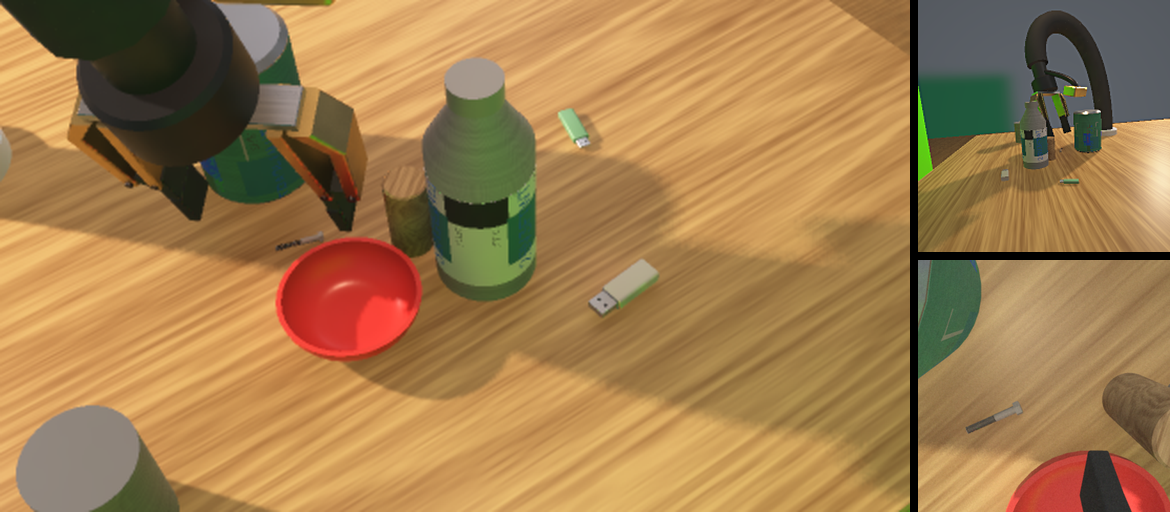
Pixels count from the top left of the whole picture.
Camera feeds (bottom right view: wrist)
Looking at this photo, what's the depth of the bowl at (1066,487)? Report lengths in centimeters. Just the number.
16.6

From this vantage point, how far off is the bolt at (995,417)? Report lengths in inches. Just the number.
5.9

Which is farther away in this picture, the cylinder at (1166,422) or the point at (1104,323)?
point at (1104,323)

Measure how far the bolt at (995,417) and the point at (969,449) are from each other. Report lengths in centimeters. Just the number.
2.5

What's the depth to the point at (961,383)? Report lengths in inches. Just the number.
5.9

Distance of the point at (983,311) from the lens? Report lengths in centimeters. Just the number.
14.3

